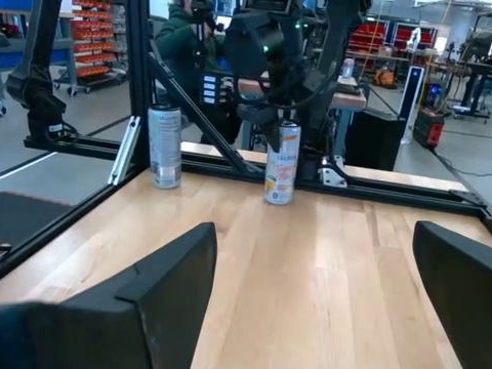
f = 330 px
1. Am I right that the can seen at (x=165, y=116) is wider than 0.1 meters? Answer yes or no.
no
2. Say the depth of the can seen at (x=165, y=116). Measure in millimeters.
588 millimeters
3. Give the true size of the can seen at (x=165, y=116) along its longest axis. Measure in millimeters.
157 millimeters
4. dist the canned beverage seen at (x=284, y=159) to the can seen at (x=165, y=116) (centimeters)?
22.4 centimeters
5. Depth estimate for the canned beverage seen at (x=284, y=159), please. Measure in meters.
0.602 meters
